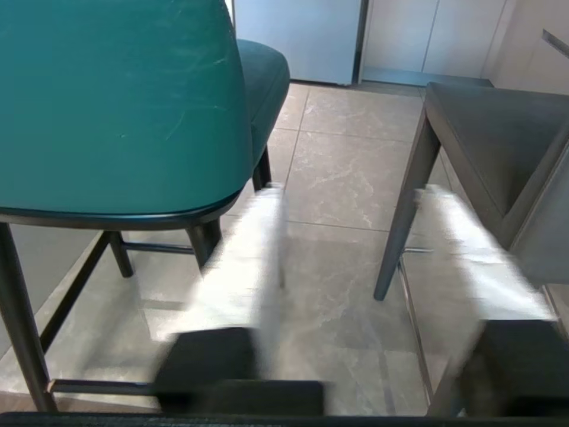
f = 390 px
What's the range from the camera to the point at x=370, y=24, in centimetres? about 187.2 cm
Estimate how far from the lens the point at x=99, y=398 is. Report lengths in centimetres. about 78.4 cm
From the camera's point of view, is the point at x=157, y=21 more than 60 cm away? no
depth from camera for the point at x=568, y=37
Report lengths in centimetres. about 126.7 cm
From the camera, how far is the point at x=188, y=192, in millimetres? about 377 mm
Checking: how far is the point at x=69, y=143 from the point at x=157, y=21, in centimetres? about 13.2 cm
